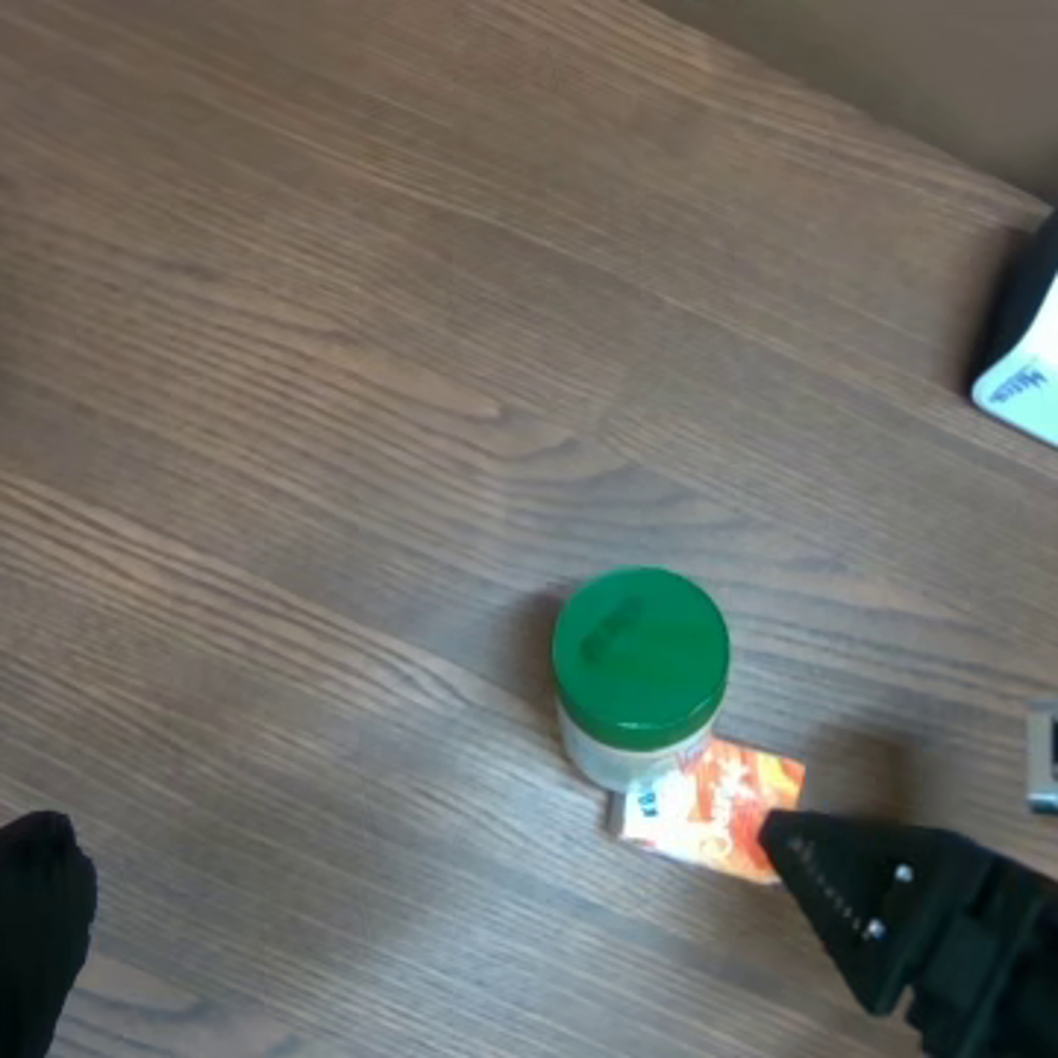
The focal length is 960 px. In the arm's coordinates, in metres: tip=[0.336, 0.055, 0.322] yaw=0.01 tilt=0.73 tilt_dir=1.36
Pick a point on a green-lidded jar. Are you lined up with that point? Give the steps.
Green-lidded jar: pixel (642, 633)
Where the gripper would land, going straight down: (395, 797)
Gap right in the image ≈ 0.084 m
Gap up in the image ≈ 0.060 m
Image right, in the arm's axes = (cos(yaw), sin(yaw)) = (cos(0.01), sin(0.01)) = (1.000, 0.010)
Image up, in the arm's axes = (-sin(yaw), cos(yaw)) = (-0.010, 1.000)
Move = gap right × image right + gap up × image up = 0.084 × (1.000, 0.010) + 0.060 × (-0.010, 1.000) = (0.083, 0.061) m
Target = tip + move = (0.336, 0.055) + (0.083, 0.061) = (0.419, 0.116) m
Distance to move = √(0.083² + 0.061²) = 0.103 m
Lined up (within 0.02 m)? 0.103 ≥ 0.02, so no
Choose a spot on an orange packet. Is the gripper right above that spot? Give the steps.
Orange packet: pixel (695, 812)
Where the gripper would land, going straight down: (395, 797)
Gap right in the image ≈ 0.124 m
Gap up in the image ≈ -0.005 m
Image right, in the arm's axes = (cos(yaw), sin(yaw)) = (cos(0.01), sin(0.01)) = (1.000, 0.010)
Image up, in the arm's axes = (-sin(yaw), cos(yaw)) = (-0.010, 1.000)
Move = gap right × image right + gap up × image up = 0.124 × (1.000, 0.010) + (-0.005) × (-0.010, 1.000) = (0.124, -0.004) m
Target = tip + move = (0.336, 0.055) + (0.124, -0.004) = (0.460, 0.051) m
Distance to move = √(0.124² + (-0.004)²) = 0.124 m
Lined up (within 0.02 m)? 0.124 ≥ 0.02, so no
